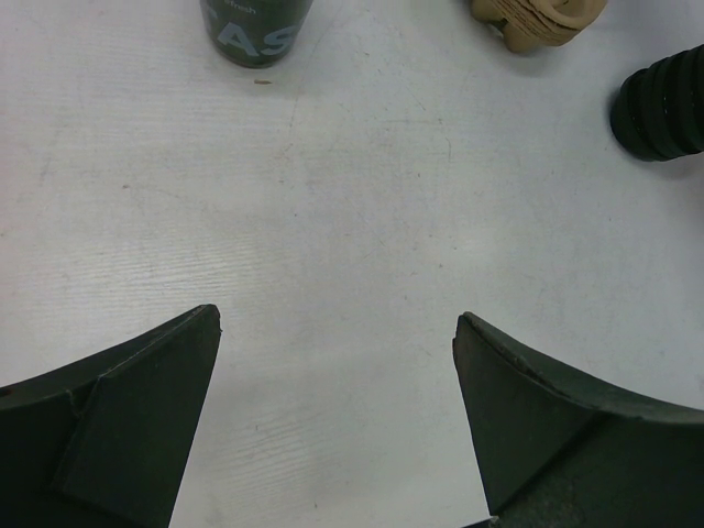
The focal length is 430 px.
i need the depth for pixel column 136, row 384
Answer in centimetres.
9.4 cm
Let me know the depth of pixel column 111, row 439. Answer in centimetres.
8.5 cm
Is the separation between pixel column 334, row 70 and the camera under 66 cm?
Yes
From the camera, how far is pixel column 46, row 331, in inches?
10.2 in
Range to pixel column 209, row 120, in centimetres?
30.4 cm
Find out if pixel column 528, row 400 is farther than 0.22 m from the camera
No
